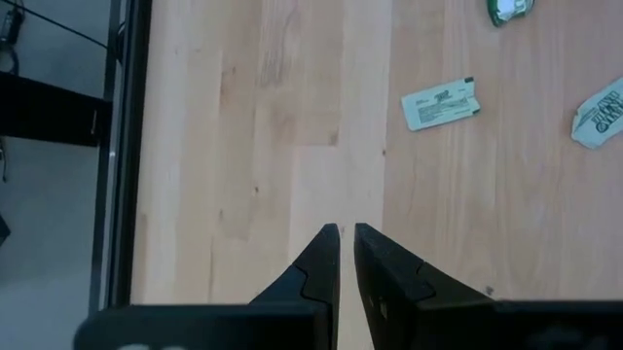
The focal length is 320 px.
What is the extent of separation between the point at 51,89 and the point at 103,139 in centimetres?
33.5

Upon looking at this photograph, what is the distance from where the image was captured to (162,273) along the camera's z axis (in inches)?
14.69

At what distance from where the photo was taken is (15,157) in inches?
73.71

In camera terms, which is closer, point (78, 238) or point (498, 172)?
point (498, 172)

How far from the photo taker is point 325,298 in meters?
0.060

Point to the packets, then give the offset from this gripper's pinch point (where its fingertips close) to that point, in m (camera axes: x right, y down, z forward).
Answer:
[440, 102], offset (0.103, -0.087, 0.172)

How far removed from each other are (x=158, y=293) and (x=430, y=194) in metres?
0.329

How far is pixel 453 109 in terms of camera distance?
278 millimetres

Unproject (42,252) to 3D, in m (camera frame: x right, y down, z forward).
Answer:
(-1.541, 0.421, 1.767)

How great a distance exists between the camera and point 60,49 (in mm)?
1759

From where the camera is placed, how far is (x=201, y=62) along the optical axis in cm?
36.7

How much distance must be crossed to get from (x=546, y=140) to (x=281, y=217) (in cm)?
24.5

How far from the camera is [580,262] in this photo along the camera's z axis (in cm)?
24.4

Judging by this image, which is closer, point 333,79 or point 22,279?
point 333,79

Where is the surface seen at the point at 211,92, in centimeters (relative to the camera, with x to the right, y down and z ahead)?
(-11.8, -9.8, 36.1)

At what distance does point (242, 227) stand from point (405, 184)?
6.91 inches

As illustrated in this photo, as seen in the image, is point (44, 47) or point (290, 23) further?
point (44, 47)

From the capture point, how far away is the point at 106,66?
1.646 meters
